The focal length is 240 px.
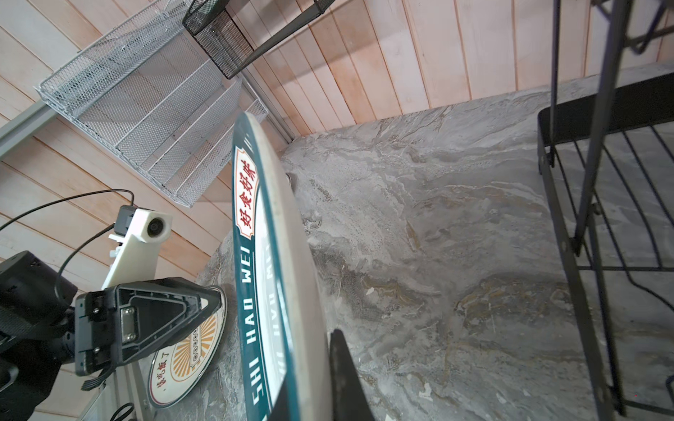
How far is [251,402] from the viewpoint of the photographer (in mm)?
176

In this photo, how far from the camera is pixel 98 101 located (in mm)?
466

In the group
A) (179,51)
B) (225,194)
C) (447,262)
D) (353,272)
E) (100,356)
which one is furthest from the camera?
(225,194)

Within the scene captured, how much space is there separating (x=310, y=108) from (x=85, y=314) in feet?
2.125

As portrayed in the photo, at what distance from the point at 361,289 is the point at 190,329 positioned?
0.695 ft

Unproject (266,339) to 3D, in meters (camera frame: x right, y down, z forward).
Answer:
(-0.054, 0.092, 0.181)

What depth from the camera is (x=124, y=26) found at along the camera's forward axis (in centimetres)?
41.4

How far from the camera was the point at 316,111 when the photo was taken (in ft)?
2.316

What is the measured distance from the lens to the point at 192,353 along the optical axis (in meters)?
0.435

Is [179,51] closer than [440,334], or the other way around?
[440,334]

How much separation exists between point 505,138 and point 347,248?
27.9cm

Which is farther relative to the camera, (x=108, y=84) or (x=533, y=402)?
(x=108, y=84)

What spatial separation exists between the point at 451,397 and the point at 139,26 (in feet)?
2.445

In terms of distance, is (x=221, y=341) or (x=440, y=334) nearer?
(x=440, y=334)

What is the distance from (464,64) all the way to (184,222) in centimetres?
73.4

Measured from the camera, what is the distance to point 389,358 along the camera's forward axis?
27.7 cm

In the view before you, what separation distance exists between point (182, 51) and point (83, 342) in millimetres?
639

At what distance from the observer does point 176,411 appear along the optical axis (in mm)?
384

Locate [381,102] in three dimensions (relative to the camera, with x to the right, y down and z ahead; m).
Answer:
(0.102, -0.243, 0.582)

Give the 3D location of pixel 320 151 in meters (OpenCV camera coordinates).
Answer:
(-0.048, -0.152, 0.652)

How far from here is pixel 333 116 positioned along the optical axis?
27.07 inches

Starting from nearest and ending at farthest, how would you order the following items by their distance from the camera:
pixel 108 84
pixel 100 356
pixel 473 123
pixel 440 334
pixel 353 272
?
1. pixel 100 356
2. pixel 440 334
3. pixel 353 272
4. pixel 473 123
5. pixel 108 84

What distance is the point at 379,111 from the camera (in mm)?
601
